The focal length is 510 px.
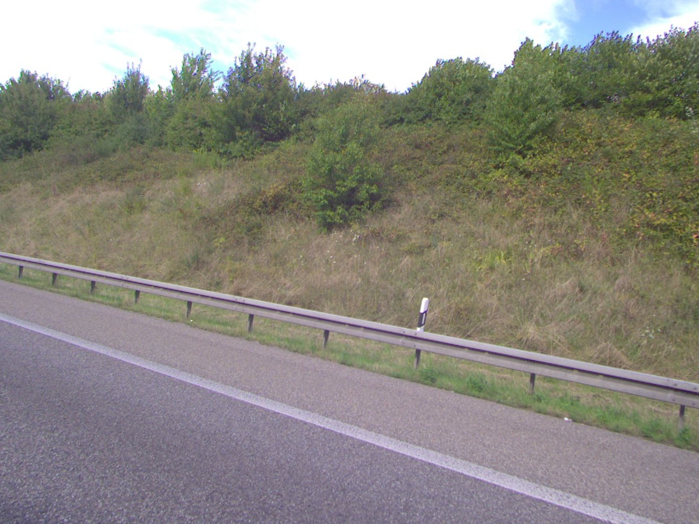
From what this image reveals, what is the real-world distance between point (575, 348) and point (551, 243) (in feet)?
16.1

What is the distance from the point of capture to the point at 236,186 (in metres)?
26.4

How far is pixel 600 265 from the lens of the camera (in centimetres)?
1358

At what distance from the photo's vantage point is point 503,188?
18.3m

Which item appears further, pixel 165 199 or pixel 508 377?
pixel 165 199

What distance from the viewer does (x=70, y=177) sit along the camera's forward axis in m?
33.2

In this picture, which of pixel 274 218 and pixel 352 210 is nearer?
pixel 352 210

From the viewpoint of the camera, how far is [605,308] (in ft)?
38.6

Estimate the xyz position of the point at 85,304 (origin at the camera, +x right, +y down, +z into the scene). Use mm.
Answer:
(-6191, 962, 12146)

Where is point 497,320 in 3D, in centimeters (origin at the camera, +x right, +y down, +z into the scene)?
(350, 134, 1205)

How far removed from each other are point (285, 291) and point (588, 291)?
8.30 m

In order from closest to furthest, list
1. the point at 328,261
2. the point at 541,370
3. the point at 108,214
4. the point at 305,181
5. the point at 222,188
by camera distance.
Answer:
the point at 541,370, the point at 328,261, the point at 305,181, the point at 108,214, the point at 222,188

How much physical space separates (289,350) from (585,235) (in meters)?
9.76

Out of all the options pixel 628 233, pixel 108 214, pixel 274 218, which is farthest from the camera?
pixel 108 214

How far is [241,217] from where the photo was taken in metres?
20.7

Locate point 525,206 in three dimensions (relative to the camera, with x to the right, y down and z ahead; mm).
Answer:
(5685, -1716, 16518)

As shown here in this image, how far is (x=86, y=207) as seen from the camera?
90.5ft

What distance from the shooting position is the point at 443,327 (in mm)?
12403

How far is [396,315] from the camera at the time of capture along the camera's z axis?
42.9 feet

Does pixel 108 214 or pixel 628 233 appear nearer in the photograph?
pixel 628 233

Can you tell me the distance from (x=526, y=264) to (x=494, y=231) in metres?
2.43

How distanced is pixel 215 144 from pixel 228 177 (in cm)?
593

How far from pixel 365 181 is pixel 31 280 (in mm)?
11602
